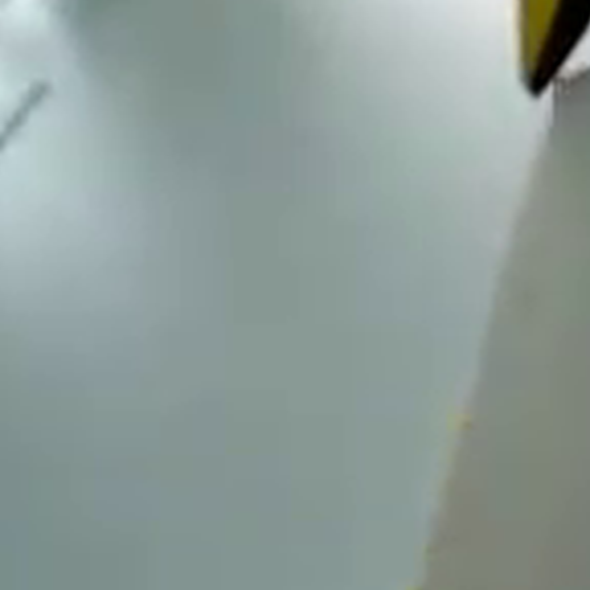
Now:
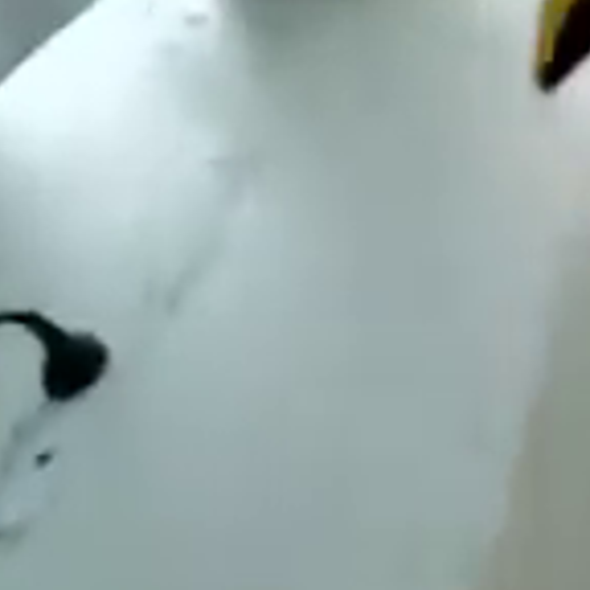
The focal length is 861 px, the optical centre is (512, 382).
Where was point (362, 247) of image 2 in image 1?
[86, 170]
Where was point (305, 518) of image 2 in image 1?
out of view
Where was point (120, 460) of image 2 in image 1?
out of view
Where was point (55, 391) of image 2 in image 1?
out of view
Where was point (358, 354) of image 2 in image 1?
[60, 262]
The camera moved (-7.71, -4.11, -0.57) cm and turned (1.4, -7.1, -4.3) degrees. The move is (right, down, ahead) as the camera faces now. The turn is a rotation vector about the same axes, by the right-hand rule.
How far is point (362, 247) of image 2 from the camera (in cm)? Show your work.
In image 1: (86, 170)
Lens distortion: too large to triangulate
Depth by eye ≈ 38.8 cm
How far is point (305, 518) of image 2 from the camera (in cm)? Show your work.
In image 1: out of view, so can't triangulate
Depth by eye ≈ 28.3 cm
